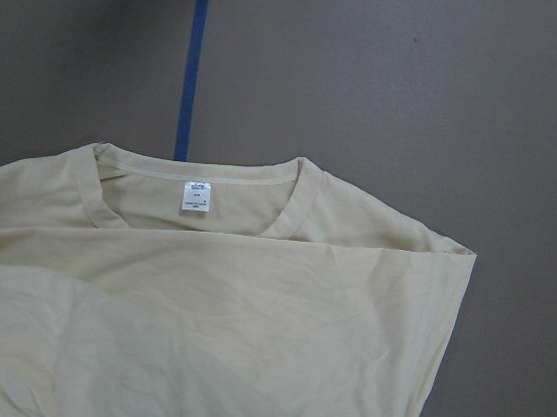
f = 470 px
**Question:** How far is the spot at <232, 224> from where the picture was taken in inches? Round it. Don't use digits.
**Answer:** fifteen inches

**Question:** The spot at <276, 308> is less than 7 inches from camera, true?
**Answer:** no

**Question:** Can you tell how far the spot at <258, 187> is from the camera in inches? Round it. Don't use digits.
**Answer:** fifteen inches

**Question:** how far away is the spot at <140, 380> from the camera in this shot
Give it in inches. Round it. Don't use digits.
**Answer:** eleven inches

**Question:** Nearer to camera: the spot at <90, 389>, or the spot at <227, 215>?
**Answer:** the spot at <90, 389>

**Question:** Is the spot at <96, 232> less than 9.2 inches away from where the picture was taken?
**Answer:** no

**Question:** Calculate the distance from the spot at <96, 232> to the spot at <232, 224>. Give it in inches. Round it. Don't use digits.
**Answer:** four inches

